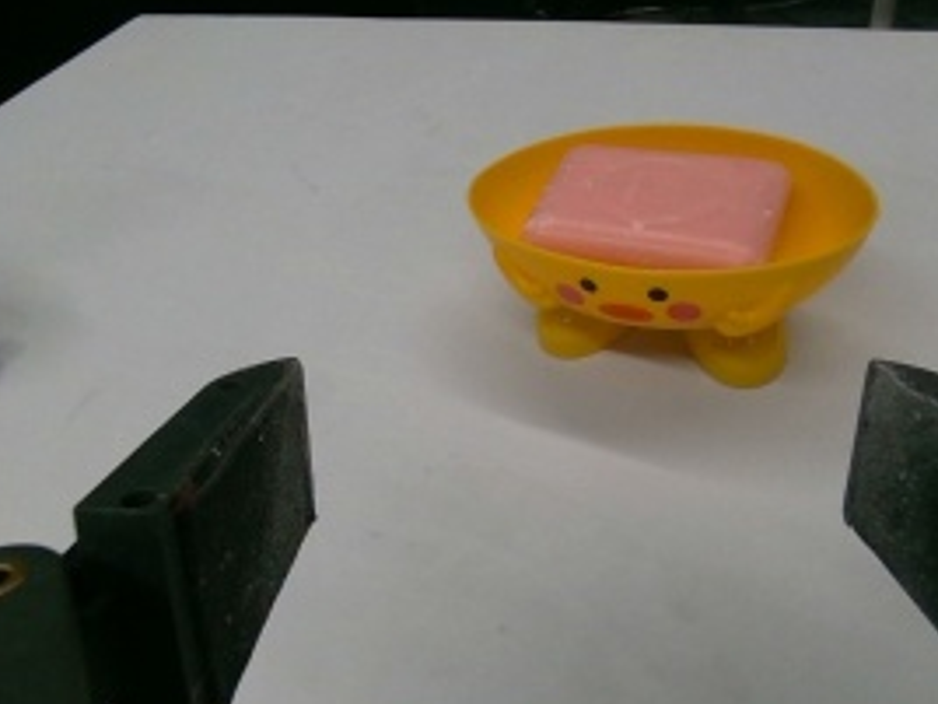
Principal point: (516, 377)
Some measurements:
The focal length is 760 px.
[request] Please state where the pink soap bar is relative to the camera as three numbers (x, y, z) in centimeters, using axes x right, y down, z forward.
[reply] (3.7, -5.2, 23.3)
[request] x, y, z in centimeters of the toy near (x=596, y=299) relative to the camera (x right, y down, z forward)?
[reply] (2.4, -2.3, 22.9)
